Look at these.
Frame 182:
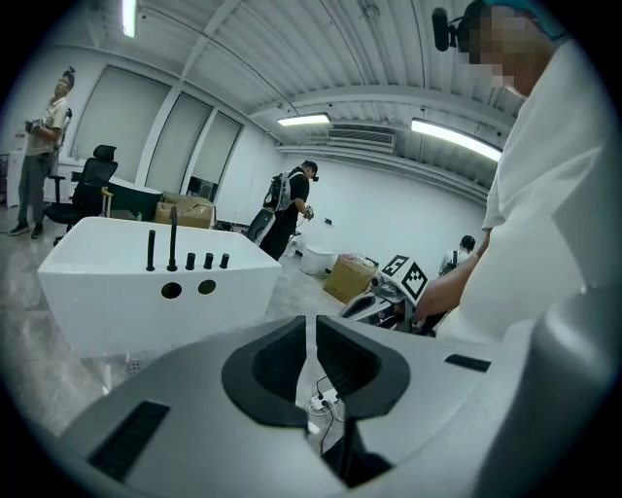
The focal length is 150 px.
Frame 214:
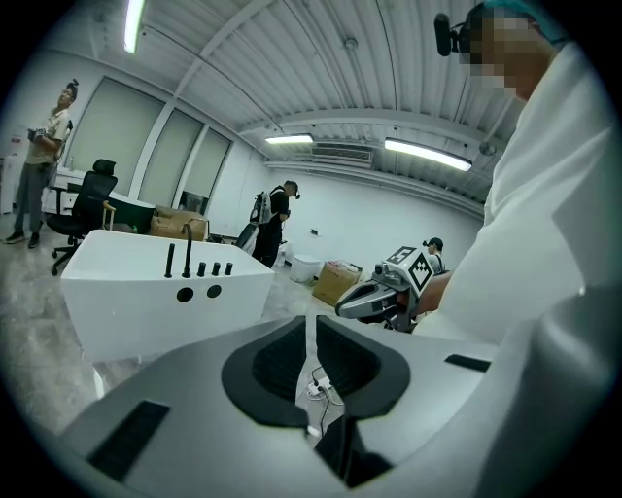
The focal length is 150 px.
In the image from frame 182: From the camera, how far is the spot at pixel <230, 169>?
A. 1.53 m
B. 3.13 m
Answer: B
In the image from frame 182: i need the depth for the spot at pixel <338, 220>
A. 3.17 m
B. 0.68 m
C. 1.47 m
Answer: A
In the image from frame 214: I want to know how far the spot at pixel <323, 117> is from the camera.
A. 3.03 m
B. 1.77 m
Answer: B
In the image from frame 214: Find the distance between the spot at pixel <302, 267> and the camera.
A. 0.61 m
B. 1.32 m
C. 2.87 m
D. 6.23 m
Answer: C
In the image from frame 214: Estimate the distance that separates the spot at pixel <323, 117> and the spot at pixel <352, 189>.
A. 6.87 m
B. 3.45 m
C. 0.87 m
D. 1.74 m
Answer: D
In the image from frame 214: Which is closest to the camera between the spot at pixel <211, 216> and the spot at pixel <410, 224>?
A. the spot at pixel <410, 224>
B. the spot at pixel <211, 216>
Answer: A
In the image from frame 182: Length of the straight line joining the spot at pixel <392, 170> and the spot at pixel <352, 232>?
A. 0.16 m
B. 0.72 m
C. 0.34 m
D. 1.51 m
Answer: D
